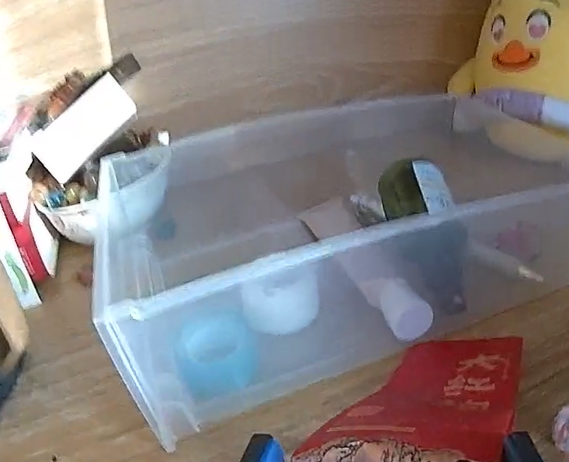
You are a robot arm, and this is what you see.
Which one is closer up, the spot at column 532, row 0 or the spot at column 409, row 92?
spot at column 532, row 0
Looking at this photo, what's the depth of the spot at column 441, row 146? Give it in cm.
35.6
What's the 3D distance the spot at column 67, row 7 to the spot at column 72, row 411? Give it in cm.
29.6
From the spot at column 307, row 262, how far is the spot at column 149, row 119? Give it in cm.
27.5
